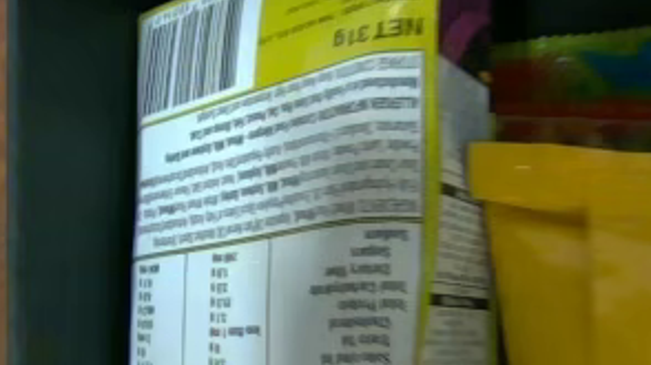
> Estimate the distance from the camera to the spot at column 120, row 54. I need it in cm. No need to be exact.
I'd estimate 15 cm.
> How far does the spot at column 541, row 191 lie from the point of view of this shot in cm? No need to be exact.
Approximately 12 cm.
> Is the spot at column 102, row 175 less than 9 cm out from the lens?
Nope
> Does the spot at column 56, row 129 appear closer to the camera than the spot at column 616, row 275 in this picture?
Nope
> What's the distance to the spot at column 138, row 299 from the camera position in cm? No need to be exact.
Maybe 14 cm.
